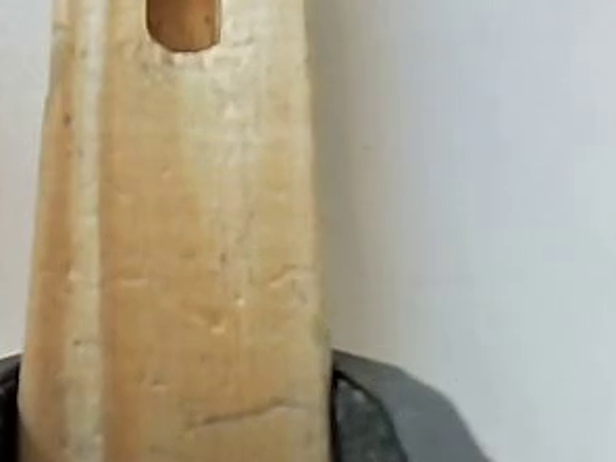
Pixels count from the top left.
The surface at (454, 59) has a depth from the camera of 138 mm.
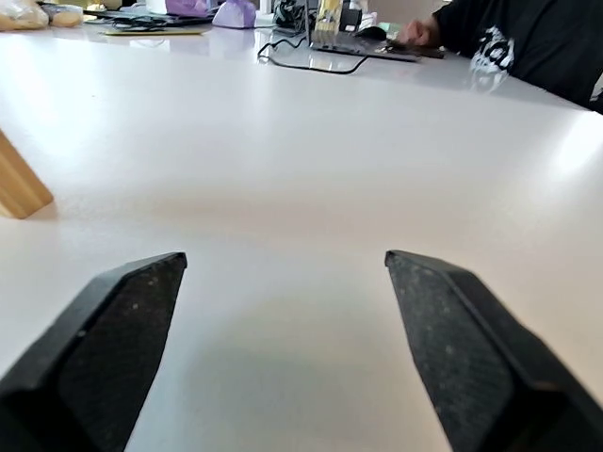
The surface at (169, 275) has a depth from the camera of 90 mm.
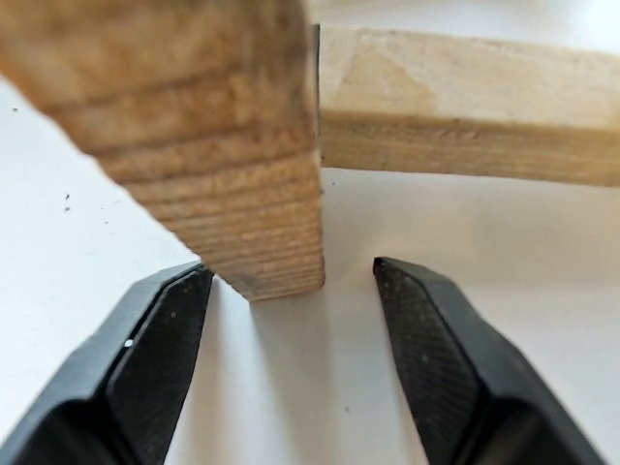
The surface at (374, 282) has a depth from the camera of 99 mm.
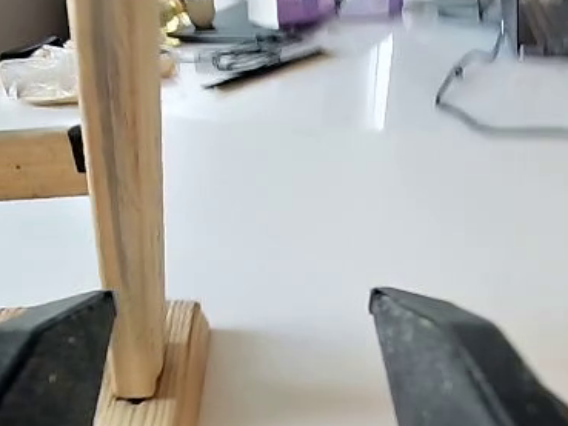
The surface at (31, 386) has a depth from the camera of 63 mm.
